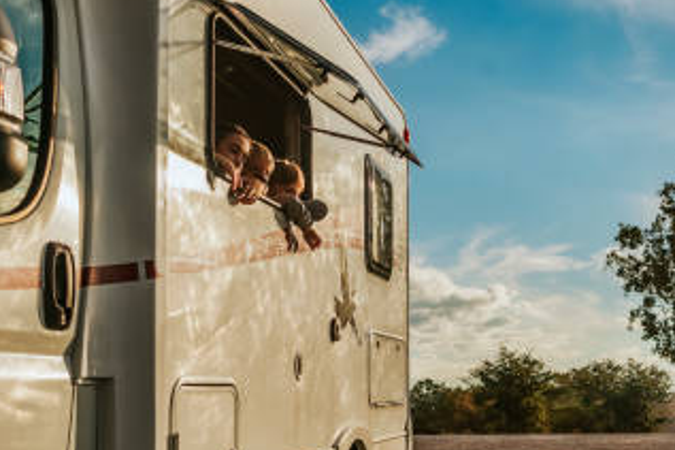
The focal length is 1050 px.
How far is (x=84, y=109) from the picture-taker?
12.1 feet

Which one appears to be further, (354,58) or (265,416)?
(354,58)

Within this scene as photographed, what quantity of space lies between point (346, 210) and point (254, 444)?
6.49 ft

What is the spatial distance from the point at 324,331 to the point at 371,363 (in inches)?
39.5

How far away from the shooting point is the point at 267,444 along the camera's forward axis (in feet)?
15.3

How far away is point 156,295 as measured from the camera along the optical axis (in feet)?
12.1

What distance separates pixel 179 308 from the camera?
387 centimetres

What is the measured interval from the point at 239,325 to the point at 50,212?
1.23 m

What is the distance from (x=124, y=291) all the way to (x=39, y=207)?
0.44 metres

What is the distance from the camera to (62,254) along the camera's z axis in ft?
11.3

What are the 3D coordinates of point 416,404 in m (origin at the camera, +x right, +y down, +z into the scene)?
(1.67, 3.79, 22.10)

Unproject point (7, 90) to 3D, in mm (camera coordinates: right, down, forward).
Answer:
(-771, -315, 2585)

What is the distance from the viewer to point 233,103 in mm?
5558

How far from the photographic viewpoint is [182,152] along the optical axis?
3.99m

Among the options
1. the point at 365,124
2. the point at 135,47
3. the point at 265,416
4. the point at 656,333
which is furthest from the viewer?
the point at 656,333

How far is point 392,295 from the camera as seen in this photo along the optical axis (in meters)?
7.23

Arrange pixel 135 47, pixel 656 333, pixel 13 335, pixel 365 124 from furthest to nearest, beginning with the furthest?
1. pixel 656 333
2. pixel 365 124
3. pixel 135 47
4. pixel 13 335

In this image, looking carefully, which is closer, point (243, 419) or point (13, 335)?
point (13, 335)

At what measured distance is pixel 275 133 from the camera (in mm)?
5577

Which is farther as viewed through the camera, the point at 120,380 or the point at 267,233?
the point at 267,233

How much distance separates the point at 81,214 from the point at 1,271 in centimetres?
45

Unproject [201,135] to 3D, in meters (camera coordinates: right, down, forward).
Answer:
(-0.53, -0.35, 4.19)

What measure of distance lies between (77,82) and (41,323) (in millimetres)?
850
